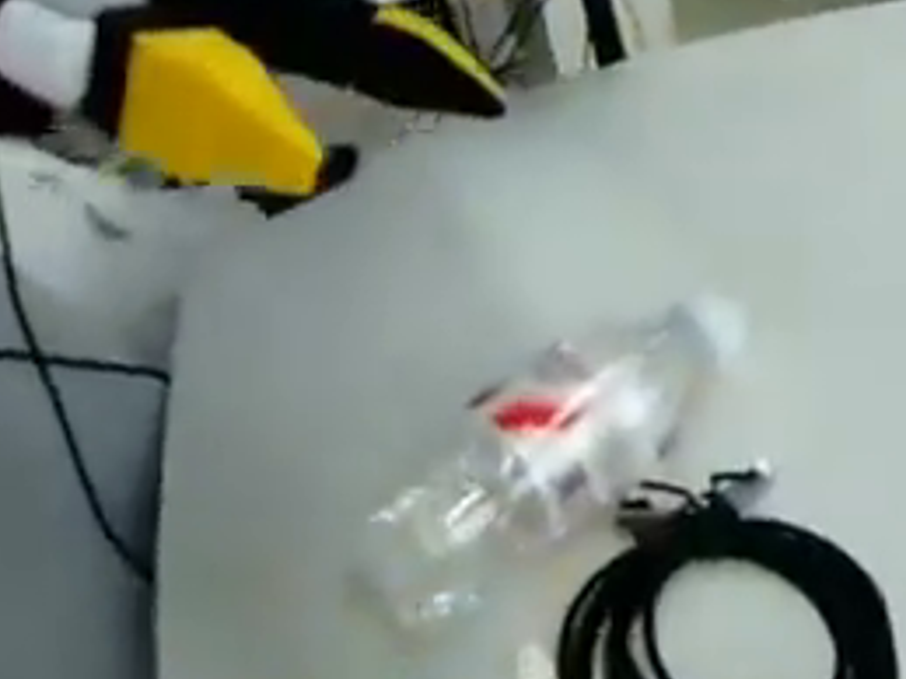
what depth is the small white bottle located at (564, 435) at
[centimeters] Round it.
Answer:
24 cm
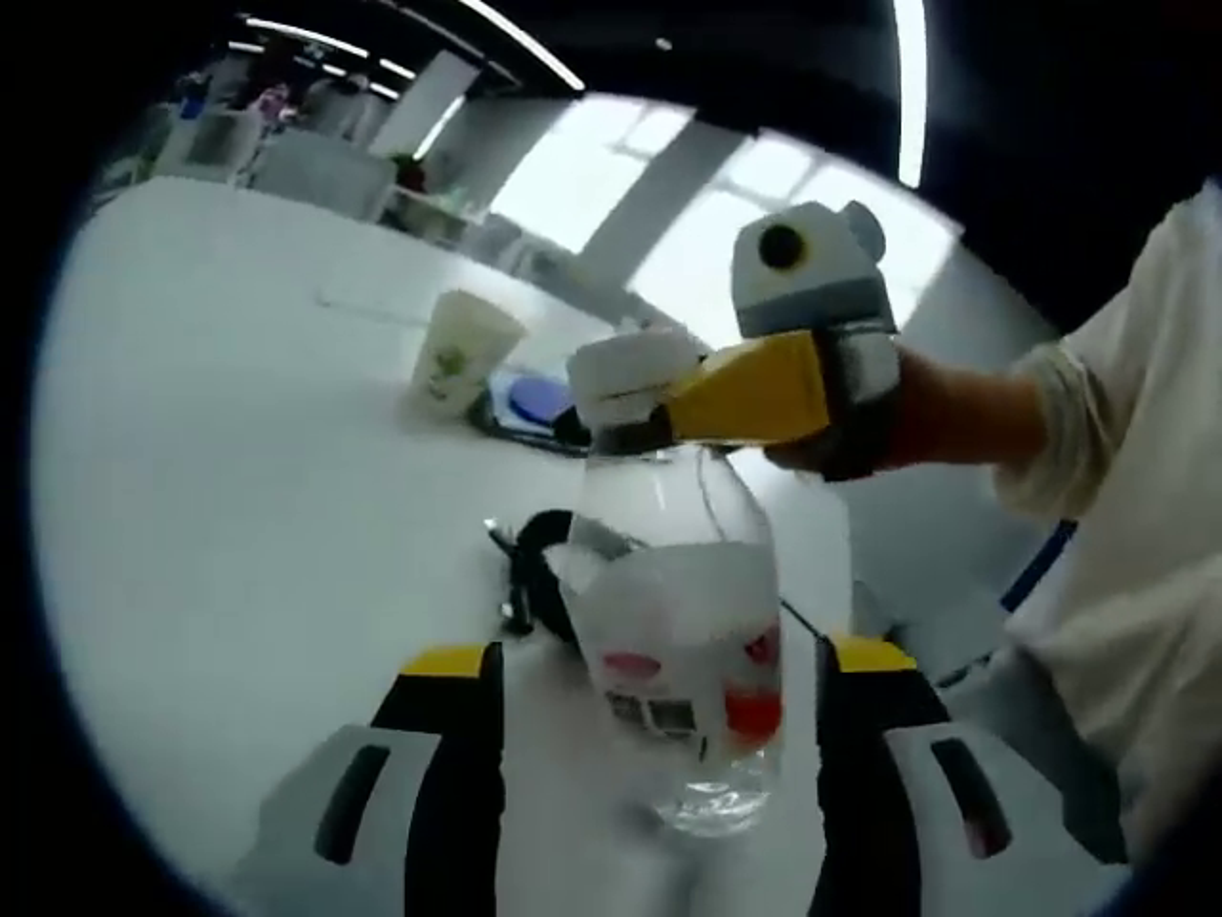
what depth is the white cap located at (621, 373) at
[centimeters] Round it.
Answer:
9 cm
